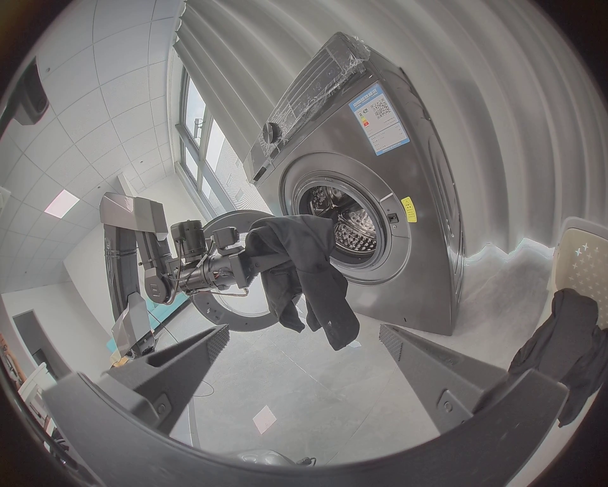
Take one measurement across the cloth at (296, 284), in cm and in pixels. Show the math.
Actual span ≈ 12.3 cm
Edges: (265, 293), (341, 273)
Span in pixels = sqrt((341 - 265)^2 + (293 - 273)^2) = 79 px
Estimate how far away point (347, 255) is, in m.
0.602
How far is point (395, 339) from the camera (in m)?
0.078
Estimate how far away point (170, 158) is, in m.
2.711
